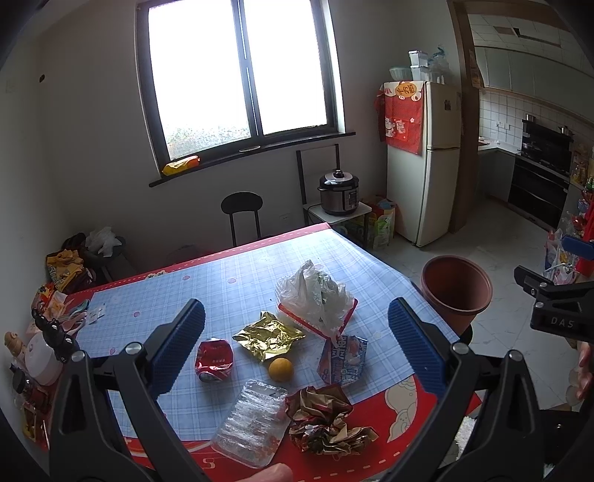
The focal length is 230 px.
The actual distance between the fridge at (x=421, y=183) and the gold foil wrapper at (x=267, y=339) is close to 1594 millimeters.
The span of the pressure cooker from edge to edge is 255 millimeters.
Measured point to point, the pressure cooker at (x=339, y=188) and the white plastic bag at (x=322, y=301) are 1119 millimeters apart.
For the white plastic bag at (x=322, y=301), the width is 98 millimeters.
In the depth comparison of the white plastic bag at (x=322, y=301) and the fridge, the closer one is the white plastic bag.
